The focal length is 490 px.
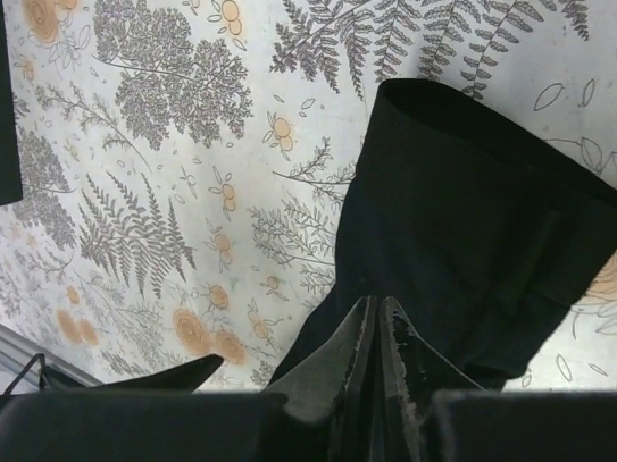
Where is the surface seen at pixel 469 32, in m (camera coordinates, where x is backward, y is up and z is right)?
(-0.173, 0.072, 0.058)

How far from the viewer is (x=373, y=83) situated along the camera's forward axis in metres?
0.206

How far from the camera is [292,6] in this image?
8.62 inches

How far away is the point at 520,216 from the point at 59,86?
33.4 centimetres

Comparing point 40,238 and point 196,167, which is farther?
point 40,238

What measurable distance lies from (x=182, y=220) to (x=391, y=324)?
0.241 m

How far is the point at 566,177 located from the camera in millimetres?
155

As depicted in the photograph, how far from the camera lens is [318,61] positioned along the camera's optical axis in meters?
0.220

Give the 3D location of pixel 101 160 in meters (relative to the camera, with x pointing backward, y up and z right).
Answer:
(-0.368, 0.049, -0.143)

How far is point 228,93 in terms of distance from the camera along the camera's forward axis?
0.866 ft

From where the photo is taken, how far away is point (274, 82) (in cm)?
24.1

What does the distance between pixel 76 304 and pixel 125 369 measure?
77mm

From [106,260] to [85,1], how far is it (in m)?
0.193

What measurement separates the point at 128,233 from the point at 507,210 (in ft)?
0.971

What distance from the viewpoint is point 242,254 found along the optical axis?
304 mm

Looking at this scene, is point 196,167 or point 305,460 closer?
point 305,460

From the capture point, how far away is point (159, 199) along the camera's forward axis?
0.338 meters

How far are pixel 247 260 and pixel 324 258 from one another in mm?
62

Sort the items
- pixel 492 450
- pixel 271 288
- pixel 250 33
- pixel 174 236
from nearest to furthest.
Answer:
pixel 492 450 < pixel 250 33 < pixel 271 288 < pixel 174 236

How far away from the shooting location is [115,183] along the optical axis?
36.7cm

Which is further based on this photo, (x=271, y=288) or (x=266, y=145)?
(x=271, y=288)

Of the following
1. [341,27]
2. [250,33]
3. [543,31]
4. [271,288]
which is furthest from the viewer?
[271,288]

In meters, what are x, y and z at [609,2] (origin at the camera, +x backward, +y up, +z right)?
(-0.141, 0.071, 0.093)
